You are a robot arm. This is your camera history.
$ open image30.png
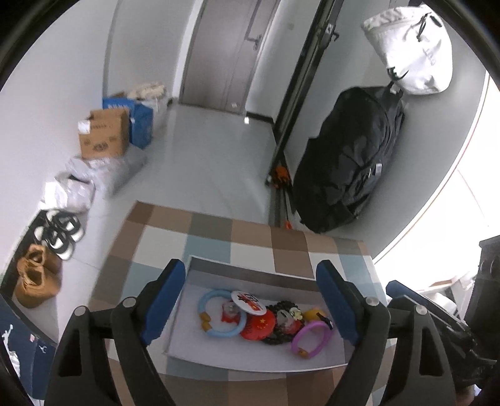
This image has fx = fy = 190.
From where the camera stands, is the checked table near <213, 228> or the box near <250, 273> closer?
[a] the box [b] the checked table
a
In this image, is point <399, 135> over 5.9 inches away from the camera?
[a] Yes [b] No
a
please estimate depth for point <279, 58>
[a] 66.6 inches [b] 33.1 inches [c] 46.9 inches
a
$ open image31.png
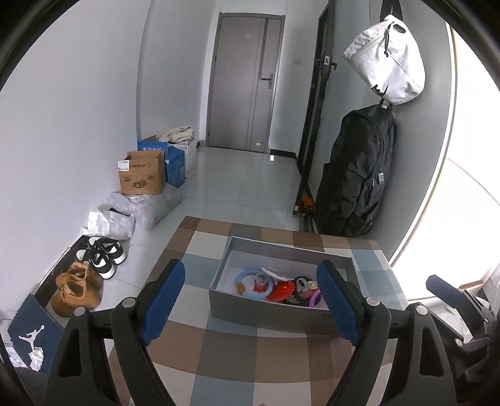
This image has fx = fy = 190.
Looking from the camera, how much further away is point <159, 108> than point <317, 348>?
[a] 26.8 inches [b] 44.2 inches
b
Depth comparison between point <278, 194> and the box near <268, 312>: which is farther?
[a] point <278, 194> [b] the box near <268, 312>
a
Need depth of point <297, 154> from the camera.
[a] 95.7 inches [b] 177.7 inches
a
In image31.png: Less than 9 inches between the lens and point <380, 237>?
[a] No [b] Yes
a
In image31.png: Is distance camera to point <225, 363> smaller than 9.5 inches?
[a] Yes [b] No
a
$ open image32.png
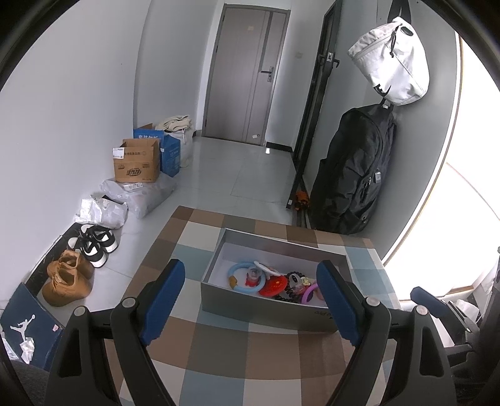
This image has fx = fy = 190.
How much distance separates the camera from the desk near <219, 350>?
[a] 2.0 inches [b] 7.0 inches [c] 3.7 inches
b
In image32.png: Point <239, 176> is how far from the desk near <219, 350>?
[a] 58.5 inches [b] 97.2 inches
a
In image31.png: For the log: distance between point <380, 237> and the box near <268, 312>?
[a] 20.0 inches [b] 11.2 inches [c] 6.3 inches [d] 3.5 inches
a
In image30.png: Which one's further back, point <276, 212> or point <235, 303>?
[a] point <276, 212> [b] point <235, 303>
a
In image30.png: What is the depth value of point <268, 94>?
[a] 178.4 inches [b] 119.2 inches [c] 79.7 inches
c
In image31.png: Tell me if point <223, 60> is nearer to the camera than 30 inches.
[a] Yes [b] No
b
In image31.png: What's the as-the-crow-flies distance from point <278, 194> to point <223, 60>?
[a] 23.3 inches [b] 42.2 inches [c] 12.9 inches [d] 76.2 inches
d
